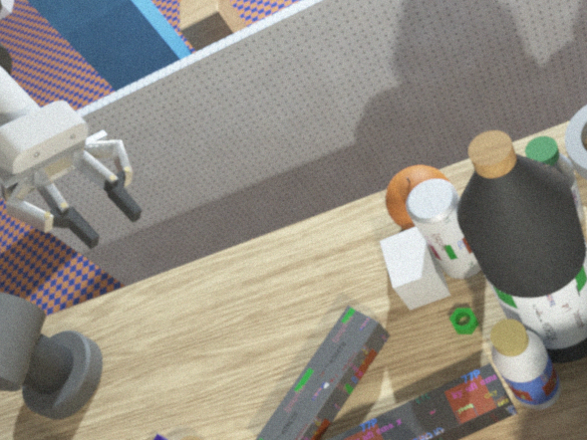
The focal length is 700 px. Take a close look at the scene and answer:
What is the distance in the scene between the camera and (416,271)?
764 mm

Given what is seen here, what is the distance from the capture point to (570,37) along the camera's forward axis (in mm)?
1118

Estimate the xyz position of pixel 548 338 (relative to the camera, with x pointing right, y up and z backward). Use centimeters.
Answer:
(23.8, -11.1, -65.8)

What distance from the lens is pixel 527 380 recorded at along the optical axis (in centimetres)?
62.9

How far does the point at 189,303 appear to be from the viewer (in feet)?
3.170

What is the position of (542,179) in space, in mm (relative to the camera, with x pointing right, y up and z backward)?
(182, 29, -519)

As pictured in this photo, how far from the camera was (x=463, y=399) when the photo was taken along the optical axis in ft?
2.268

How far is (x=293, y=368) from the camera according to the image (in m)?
0.838

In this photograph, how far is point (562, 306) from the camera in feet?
1.985

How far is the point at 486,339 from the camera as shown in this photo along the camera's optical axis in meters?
0.752

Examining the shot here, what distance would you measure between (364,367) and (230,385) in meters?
0.181

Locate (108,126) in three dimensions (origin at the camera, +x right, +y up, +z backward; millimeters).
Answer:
(-312, 156, -1167)

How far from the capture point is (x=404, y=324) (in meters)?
0.804
